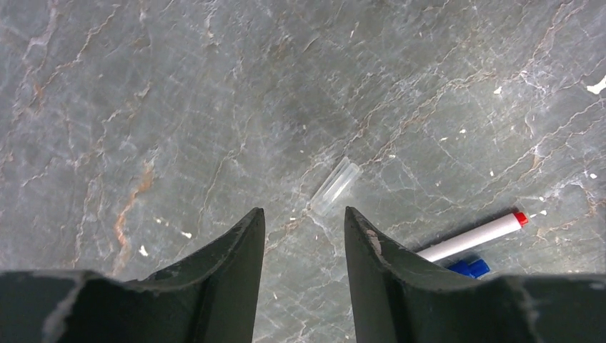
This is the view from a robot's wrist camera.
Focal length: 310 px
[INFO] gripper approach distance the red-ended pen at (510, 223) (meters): 0.012
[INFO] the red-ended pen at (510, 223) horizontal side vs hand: right
